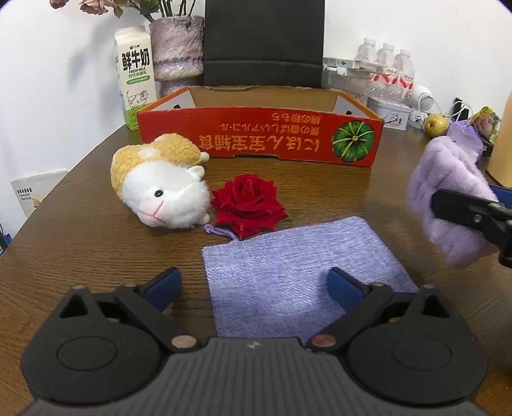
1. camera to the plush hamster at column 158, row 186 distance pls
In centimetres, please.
16.9 cm
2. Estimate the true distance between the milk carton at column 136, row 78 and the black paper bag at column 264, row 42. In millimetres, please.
272 mm
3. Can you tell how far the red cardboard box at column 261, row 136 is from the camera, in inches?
11.2 in
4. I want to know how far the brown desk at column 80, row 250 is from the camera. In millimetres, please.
174 mm
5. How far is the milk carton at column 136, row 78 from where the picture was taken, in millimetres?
385 mm
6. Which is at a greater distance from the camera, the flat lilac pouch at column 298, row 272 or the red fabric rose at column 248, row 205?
The red fabric rose
